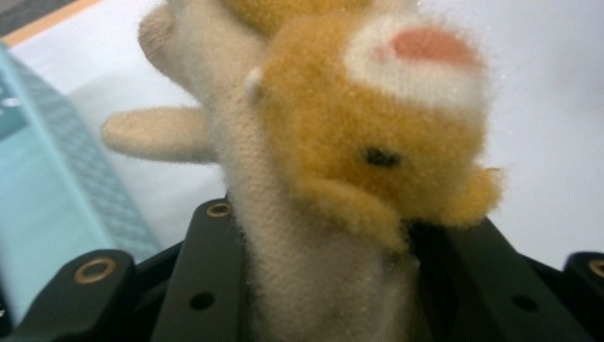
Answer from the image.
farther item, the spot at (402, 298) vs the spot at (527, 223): The spot at (527, 223)
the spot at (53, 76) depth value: 266 millimeters
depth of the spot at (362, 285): 66 millimeters
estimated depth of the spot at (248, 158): 65 millimeters
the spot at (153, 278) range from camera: 71 millimeters
